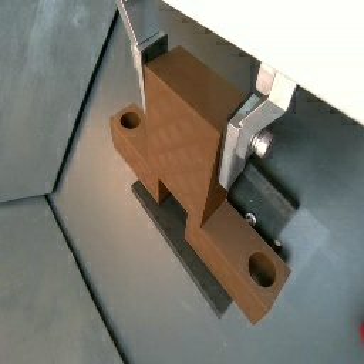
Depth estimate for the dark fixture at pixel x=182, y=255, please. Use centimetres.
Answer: Roughly 19.0 centimetres
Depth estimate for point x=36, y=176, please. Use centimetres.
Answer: Roughly 33.6 centimetres
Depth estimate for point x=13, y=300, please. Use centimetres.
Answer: Roughly 29.2 centimetres
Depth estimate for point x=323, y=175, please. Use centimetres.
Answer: Roughly 16.7 centimetres
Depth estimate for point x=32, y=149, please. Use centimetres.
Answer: Roughly 32.3 centimetres
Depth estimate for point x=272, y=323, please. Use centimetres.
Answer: Roughly 18.6 centimetres
